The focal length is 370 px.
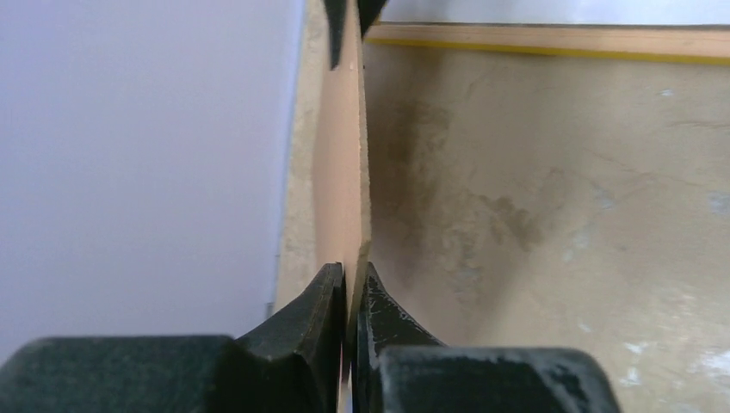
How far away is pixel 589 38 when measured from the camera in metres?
0.30

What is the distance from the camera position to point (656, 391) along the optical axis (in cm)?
27.5

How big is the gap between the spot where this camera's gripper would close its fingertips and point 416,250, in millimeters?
289

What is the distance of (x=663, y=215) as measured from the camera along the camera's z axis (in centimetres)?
27.0

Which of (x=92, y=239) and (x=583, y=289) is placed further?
(x=92, y=239)

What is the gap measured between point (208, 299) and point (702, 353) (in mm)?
606

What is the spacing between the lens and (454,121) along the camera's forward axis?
1.284ft

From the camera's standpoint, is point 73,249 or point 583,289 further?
point 73,249

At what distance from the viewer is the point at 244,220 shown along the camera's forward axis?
0.61 metres

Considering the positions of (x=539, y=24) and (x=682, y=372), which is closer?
(x=682, y=372)

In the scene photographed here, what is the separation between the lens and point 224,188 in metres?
0.57

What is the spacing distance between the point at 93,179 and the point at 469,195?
0.45 meters

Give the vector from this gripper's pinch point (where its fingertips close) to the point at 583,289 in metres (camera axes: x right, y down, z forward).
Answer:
(0.187, 0.042, 0.161)

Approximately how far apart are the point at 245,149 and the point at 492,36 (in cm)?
39.6

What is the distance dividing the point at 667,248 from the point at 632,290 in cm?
4.1

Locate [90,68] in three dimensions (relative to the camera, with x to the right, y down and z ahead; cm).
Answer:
(-32.5, -16.4, 42.4)

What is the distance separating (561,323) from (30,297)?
0.58 m

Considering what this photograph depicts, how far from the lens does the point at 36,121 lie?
1.322 feet

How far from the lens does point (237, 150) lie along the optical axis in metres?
0.57

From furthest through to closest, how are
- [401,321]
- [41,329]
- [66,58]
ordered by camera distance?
[41,329], [66,58], [401,321]

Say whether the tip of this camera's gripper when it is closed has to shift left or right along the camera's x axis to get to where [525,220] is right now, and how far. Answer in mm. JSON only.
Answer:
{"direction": "right", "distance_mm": 151}

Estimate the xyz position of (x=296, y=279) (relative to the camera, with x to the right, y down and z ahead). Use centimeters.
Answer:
(-12.1, 11.3, 60.4)

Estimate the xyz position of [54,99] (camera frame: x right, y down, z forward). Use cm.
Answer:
(-35.4, -12.4, 40.9)

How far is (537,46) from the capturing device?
32.7 centimetres

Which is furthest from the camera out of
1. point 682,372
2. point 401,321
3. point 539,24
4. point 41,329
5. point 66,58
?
point 41,329

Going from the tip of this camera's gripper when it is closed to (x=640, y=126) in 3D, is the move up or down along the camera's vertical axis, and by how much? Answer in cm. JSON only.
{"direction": "up", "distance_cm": 8.8}

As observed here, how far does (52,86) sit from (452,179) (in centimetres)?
45.2
